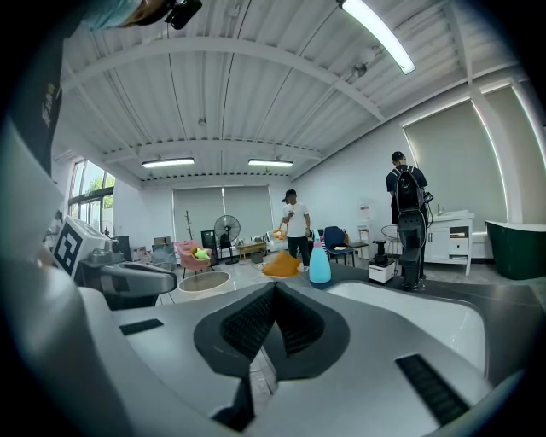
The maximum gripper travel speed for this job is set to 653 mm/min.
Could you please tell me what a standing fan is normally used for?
A standing fan is normally used to move air around and keep people cool.
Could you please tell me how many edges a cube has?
A cube has twelve edges.
Tell me the distance from the viewpoint to point (208, 190). Give it in meters.
The camera sees point (208, 190) at a depth of 4.15 meters.
Where along the depth axis is the spray bottle at pixel (319, 262), counting from the camera, in meters?
The camera sees the spray bottle at pixel (319, 262) at a depth of 0.46 meters.
Looking at this photo, is point (360, 161) or point (346, 189) farther from where the picture was taken?
Between point (360, 161) and point (346, 189), the more distant from the lens is point (346, 189).
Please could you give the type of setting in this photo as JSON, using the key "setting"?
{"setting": "indoor room"}
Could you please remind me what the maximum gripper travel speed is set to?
653 mm/min
Estimate depth: point (305, 103). Give it in meters.
The range from the camera to point (305, 103) is 1.69 meters.
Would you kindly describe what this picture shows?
A fisheye view past dark gripper jaws shows a bright room with two people standing, a blue bottle in front, and various furniture and items around.
